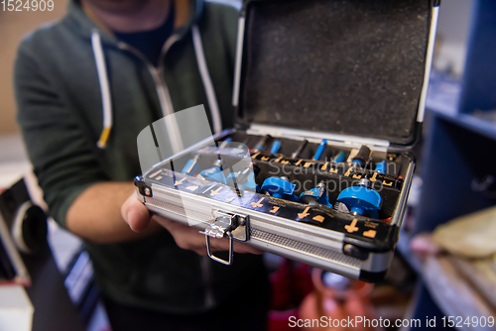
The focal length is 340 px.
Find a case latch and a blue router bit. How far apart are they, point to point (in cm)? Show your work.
Case latch: at (226, 230), depth ≈ 27.8 cm
Blue router bit: at (361, 199), depth ≈ 28.8 cm
Gap across the image ≈ 11.8 cm
Depth gap = 28.8 - 27.8 = 1.0 cm
Total distance = sqrt(gap across the image^2 + depth gap^2) = sqrt(11.8^2 + 1.0^2) = 11.8 cm
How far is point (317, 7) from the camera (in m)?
0.414
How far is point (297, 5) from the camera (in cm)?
42.4
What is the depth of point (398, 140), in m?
0.387
